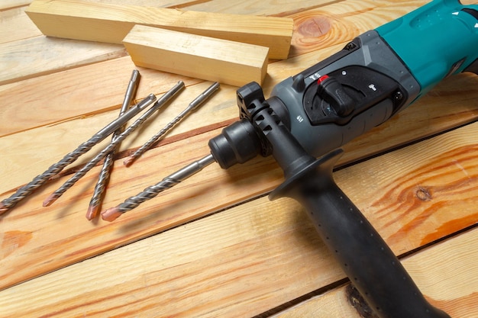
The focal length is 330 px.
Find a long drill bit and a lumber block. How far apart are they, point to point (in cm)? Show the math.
Long drill bit: pixel (112, 153), depth ≈ 34.1 cm
Lumber block: pixel (196, 56), depth ≈ 36.3 cm
Difference across the image ≈ 13.7 cm
Depth difference = 36.3 − 34.1 = 2.2 cm
Distance = √(difference across the image² + depth difference²) = √(13.7² + 2.2²) = 13.9 cm
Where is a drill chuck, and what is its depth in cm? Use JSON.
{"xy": [235, 144], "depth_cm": 28.7}
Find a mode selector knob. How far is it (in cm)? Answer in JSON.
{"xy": [335, 95], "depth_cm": 27.0}
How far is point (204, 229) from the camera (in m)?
0.31
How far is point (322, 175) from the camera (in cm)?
24.9
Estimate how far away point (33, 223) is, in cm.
31.7
